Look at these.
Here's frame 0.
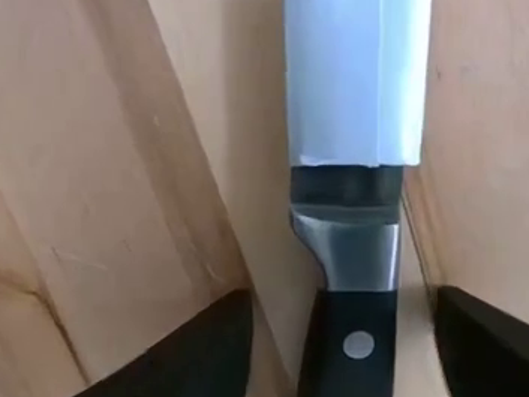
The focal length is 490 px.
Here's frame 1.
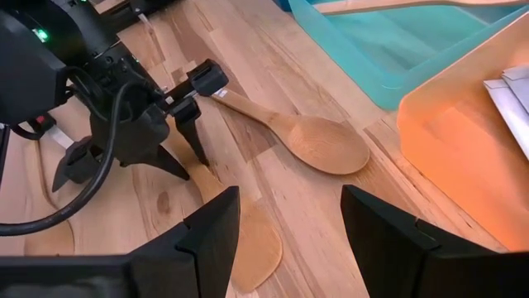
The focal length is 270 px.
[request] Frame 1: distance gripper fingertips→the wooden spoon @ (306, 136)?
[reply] 19.7 cm
